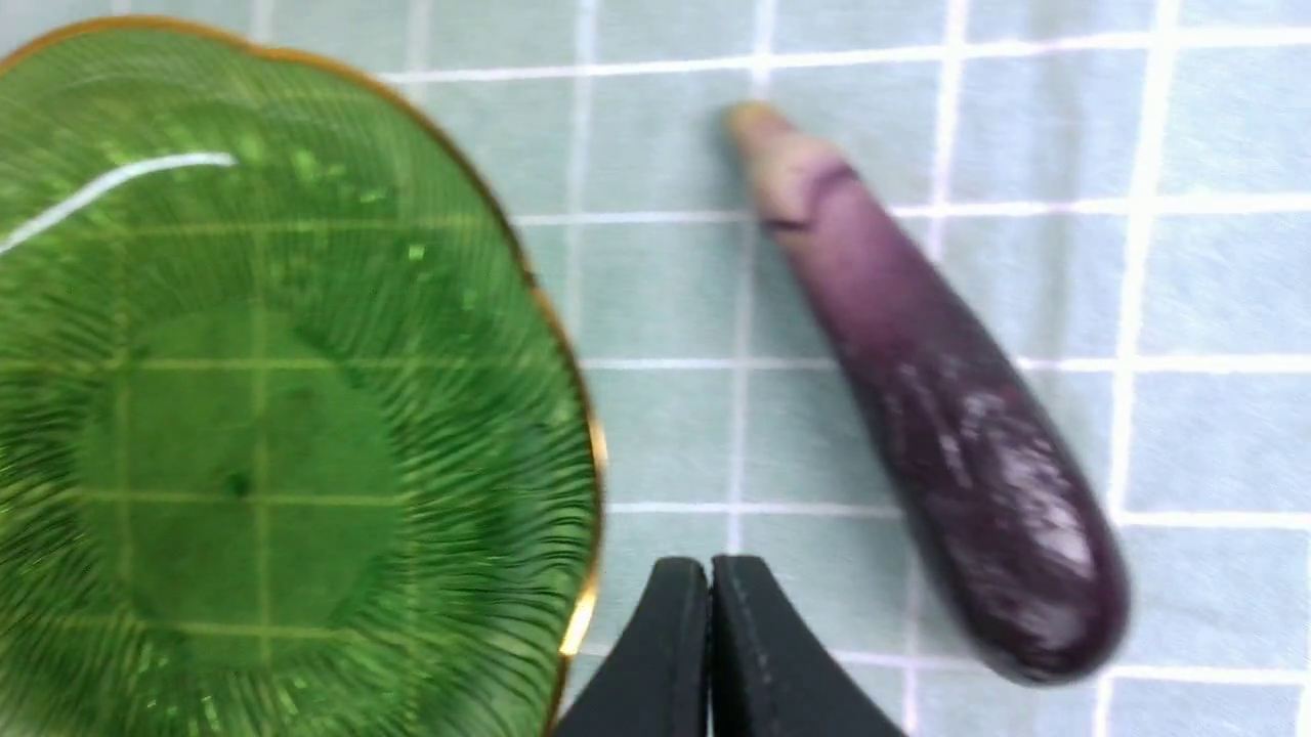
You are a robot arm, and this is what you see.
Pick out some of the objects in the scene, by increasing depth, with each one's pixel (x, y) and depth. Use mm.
- purple eggplant: [1005, 522], 204 mm
- green glass bowl: [300, 435], 267 mm

